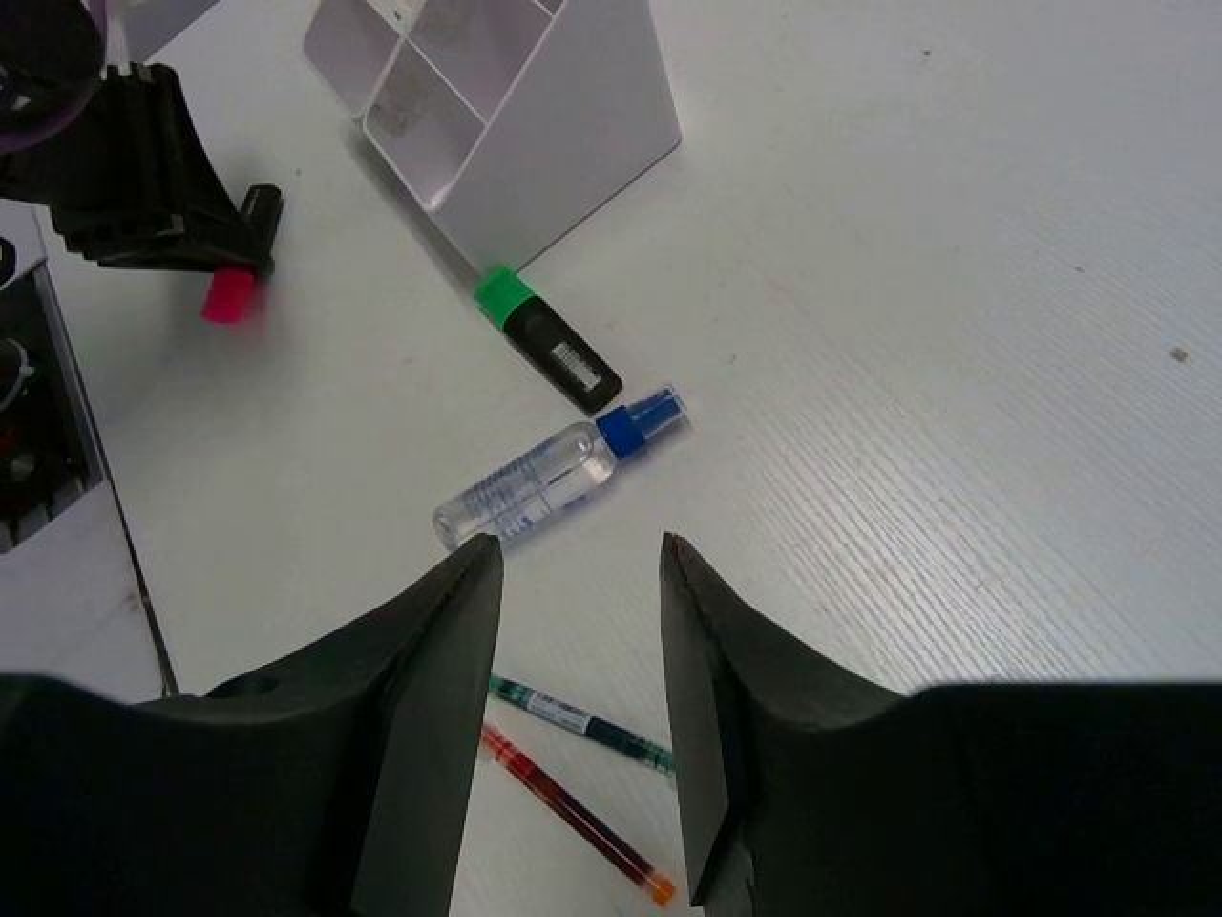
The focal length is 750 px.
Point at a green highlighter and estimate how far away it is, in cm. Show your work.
Position in the image: (545, 339)
Edges: (528, 358), (564, 322)
Span in pixels = √((564 − 528)² + (358 − 322)²) = 51 px
True span ≈ 2.7 cm
Distance = focal length × true span / span in pixels = 750 × 2.7 / 51 = 39.7 cm
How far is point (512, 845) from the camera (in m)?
0.32
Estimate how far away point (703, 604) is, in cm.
10.6
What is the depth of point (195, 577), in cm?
42.6
